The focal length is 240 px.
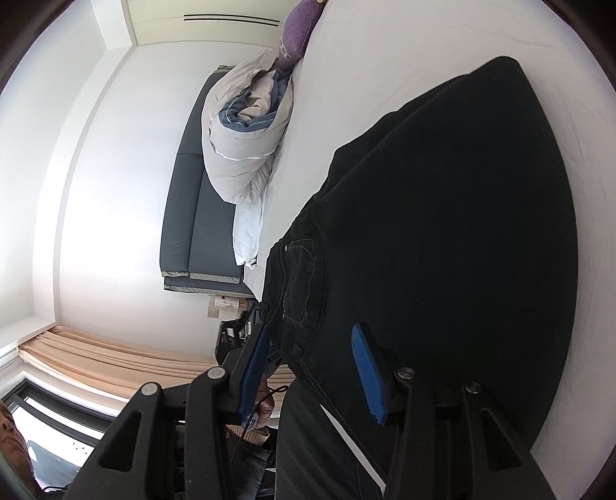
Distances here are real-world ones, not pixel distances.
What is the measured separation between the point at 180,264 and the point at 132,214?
0.661 metres

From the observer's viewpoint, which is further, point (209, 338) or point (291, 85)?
point (209, 338)

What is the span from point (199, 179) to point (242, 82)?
975 millimetres

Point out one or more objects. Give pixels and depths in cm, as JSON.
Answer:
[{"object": "rolled duvet", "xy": [246, 142], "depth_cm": 75.6}]

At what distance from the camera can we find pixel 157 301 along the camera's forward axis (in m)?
1.656

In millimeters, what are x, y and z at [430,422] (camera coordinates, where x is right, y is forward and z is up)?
(34, 49, -44)

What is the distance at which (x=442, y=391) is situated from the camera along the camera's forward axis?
6.5 cm

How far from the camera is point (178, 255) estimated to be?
5.182 feet

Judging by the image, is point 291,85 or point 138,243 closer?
point 291,85

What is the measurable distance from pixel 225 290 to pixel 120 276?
99.2cm

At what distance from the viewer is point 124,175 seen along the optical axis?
148.4 cm

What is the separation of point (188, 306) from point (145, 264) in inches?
20.25

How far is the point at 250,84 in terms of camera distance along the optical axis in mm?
772

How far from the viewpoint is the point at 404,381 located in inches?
2.74

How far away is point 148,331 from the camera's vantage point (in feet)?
5.353

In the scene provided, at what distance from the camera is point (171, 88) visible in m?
1.534

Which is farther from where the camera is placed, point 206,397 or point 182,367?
point 182,367

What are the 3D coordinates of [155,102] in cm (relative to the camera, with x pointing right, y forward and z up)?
(-148.4, 149.5, 156.9)
